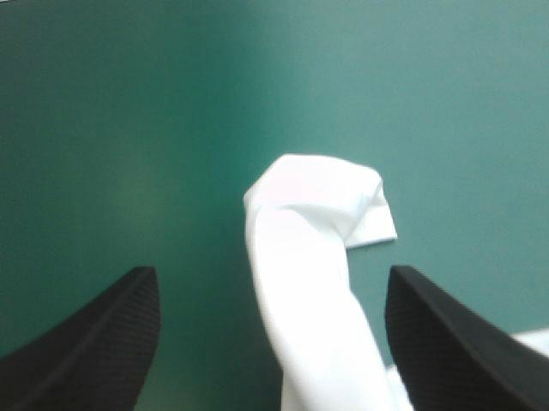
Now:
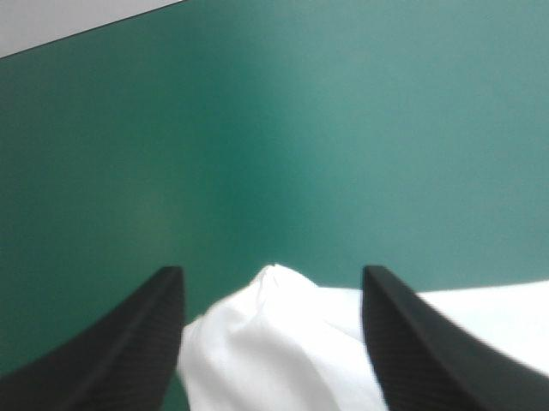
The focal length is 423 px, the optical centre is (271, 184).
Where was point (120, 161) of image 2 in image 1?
[174, 79]
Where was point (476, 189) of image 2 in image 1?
[444, 127]
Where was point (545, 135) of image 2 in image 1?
[498, 96]
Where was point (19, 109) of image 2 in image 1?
[88, 29]
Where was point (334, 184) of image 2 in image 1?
[341, 113]
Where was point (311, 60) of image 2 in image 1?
[335, 22]
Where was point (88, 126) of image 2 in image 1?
[148, 49]
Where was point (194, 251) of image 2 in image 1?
[230, 149]
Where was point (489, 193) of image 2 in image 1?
[453, 130]
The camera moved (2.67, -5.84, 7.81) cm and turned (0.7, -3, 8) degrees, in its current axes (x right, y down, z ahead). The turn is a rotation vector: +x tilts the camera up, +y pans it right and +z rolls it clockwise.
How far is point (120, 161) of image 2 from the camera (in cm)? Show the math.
In image 1: (174, 79)
Lens distortion: small
With the camera's turn undone = (174, 79) rotated by (-0.7, 3, -8) degrees = (184, 98)
Parallax in x = 184 - 120 = 64 px
Pixels from centre = 184 - 271 = -87 px
Depth = (focal length × move right - pixels from centre × move ahead) / parallax = (423 × 2.67 - (-87) × 7.81) / 64 = (1129.41 - (-679.47)) / 64 = 1808.88 / 64 = 28.3 cm
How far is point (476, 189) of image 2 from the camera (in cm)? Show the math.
In image 1: (444, 127)
Lens distortion: small
With the camera's turn undone = (444, 127) rotated by (-0.7, 3, -8) degrees = (460, 105)
Parallax in y = 105 - 189 = -84 px
Pixels from centre = 105 - 184 = -79 px
Depth = (focal length × move down - pixels from centre × move ahead) / parallax = (423 × (-5.84) - (-79) × 7.81) / (-84) = (-2470.32 - (-616.99)) / (-84) = -1853.33 / (-84) = 22.1 cm
